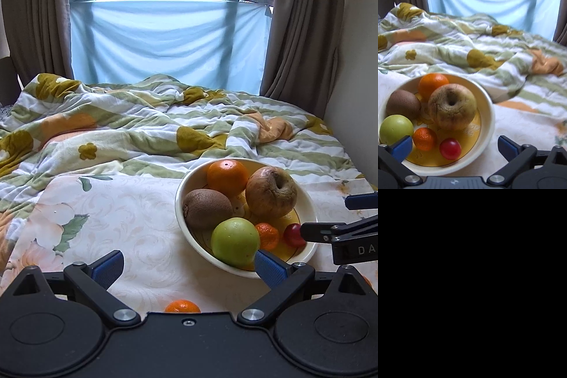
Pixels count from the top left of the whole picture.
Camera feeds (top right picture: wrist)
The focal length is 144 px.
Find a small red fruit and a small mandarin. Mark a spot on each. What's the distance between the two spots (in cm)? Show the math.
Small red fruit: at (450, 148), depth ≈ 18.7 cm
Small mandarin: at (424, 139), depth ≈ 19.3 cm
Offset across the image ≈ 3.8 cm
Depth offset = 19.3 - 18.7 = 0.6 cm
Total distance = sqrt(offset across the image^2 + depth offset^2) = sqrt(3.8^2 + 0.6^2) = 3.8 cm
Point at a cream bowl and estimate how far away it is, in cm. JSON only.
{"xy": [487, 108], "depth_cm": 22.6}
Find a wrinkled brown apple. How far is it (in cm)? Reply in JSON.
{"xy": [452, 106], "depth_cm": 19.6}
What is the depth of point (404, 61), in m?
0.69
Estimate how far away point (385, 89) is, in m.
0.32
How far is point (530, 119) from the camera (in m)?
0.25
